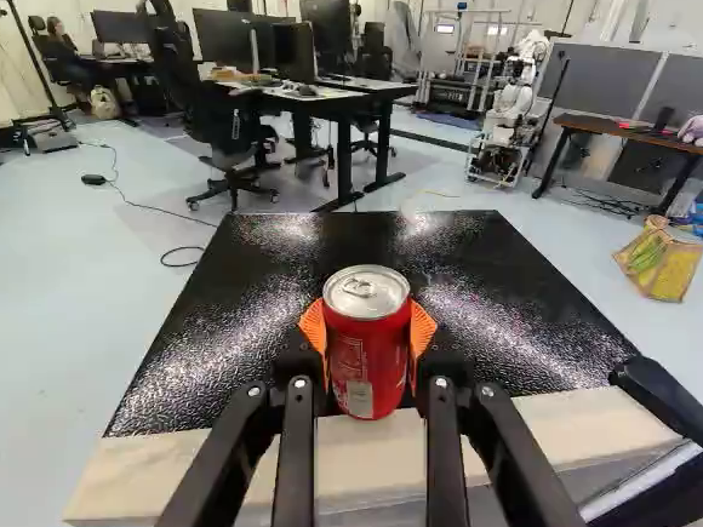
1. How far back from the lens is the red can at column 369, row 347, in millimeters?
168 millimeters.
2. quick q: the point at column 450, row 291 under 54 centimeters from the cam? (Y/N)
Y
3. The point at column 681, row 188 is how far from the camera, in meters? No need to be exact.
Roughly 2.00 meters.
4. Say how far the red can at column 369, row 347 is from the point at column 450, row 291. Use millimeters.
Estimated: 204 millimeters.
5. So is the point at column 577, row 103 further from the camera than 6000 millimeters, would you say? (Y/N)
N
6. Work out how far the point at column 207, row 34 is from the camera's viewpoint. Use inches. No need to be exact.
That's 88 inches.
